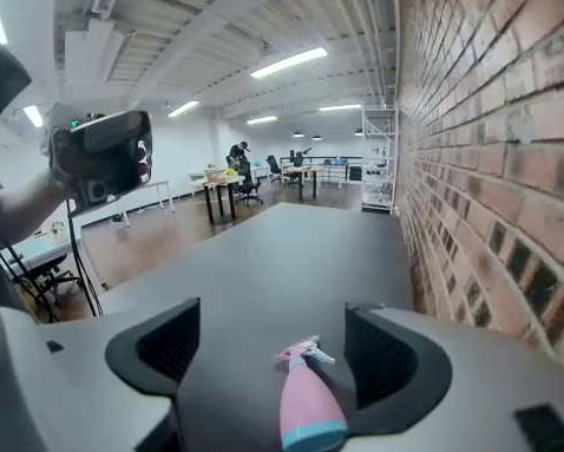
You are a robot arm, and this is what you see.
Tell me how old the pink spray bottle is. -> I can't tell the spray bottle's age from a photo.
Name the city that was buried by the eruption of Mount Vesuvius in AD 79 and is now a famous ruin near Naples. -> The city was Pompeii.
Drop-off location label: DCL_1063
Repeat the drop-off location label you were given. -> The drop-off location label is DCL_1063.
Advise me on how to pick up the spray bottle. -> Grip it gently around the body and avoid squeezing the trigger.
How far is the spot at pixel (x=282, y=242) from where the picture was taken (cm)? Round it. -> 78
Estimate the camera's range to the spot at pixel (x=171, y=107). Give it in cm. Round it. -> 409
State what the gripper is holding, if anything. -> Nothing appears to be held.
